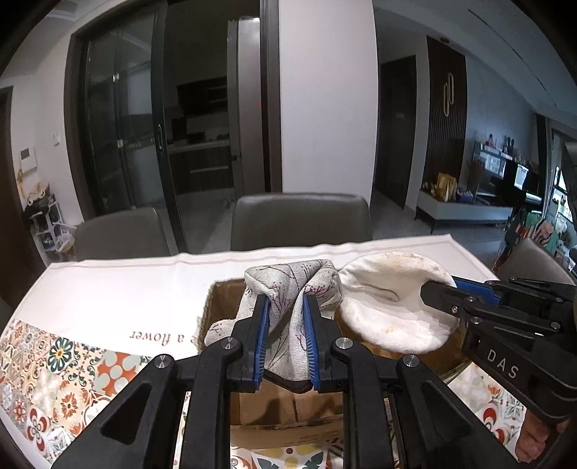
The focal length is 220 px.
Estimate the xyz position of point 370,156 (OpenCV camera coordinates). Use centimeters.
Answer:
(52.0, -54.8, 122.4)

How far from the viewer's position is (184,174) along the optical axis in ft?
9.621

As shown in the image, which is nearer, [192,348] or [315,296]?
[315,296]

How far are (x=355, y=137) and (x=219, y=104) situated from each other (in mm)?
2504

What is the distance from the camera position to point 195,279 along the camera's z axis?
1.474 feet

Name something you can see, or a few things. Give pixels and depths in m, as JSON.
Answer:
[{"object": "open cardboard box", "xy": [220, 303], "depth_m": 0.220}, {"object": "dining table", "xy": [108, 289], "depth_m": 0.402}]

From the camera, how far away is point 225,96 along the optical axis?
2.611 metres

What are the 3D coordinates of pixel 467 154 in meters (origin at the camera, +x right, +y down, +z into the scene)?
(2.269, -1.134, 1.907)

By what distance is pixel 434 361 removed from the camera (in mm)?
178

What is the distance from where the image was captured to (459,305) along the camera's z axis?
93mm

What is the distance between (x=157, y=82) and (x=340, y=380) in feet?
5.091

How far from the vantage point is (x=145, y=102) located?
3.211ft

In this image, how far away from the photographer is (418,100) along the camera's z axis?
1.824m

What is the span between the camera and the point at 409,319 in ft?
0.449

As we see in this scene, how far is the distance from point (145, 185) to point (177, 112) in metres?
2.214

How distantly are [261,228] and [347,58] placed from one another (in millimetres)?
1139

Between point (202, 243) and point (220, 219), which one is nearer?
point (202, 243)

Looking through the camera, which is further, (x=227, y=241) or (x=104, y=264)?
(x=227, y=241)
